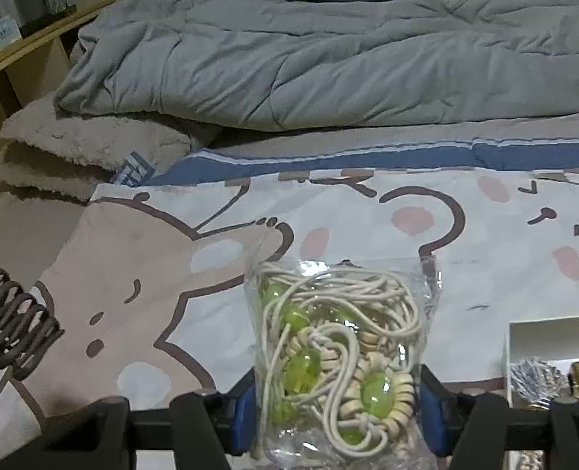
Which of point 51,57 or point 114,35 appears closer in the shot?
point 114,35

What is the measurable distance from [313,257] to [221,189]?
0.644 ft

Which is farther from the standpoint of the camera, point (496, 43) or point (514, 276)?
point (496, 43)

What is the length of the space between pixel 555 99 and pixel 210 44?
1.912 feet

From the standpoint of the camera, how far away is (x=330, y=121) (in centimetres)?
67.2

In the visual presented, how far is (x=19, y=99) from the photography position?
1040 millimetres

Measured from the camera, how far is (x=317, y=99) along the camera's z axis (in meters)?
0.657

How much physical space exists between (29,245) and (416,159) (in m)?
0.652

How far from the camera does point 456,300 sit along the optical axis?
344 millimetres

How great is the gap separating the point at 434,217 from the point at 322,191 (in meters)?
0.138

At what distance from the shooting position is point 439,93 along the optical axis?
2.007 feet

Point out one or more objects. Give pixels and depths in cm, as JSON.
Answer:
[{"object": "rumpled grey duvet", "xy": [391, 39], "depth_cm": 67.2}, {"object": "blanket", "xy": [534, 237], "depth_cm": 37.0}]

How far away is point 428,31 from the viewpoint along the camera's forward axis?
0.671 metres

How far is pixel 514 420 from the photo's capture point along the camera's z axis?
0.252ft

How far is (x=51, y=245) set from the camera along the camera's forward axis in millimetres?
645

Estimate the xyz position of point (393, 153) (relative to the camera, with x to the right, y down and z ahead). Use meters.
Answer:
(0.137, -0.111, 0.551)

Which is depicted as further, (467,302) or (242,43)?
(242,43)

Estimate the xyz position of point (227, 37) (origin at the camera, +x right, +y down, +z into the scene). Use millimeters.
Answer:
(-119, -355, 707)
